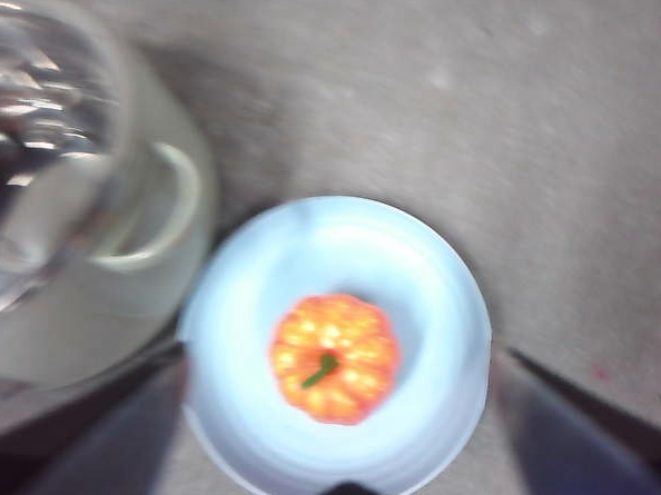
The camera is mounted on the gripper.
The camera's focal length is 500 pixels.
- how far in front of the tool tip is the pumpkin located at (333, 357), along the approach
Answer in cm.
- approximately 12.6 cm
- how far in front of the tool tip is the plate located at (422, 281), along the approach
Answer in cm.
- approximately 19.9 cm
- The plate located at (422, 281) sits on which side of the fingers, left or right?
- right
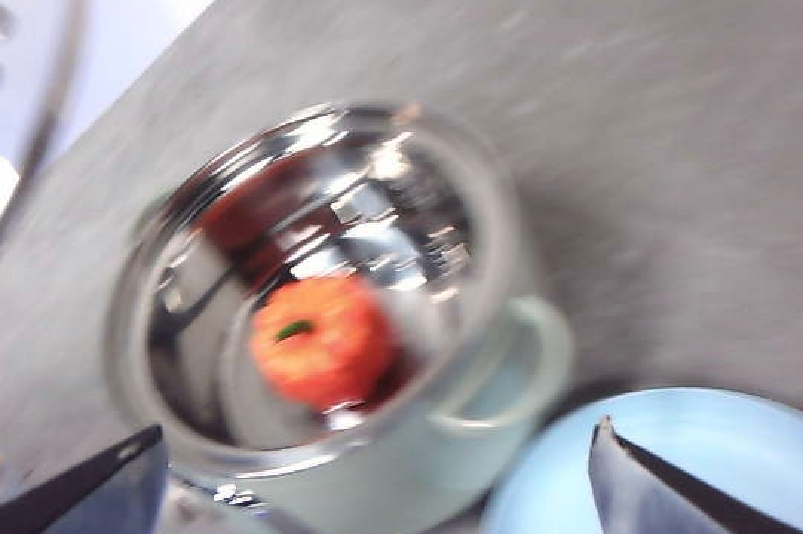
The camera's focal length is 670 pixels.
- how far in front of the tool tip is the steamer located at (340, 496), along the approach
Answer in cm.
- approximately 14.5 cm
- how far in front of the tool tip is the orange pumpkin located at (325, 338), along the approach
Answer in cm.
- approximately 21.7 cm
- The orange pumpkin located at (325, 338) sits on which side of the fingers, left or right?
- left
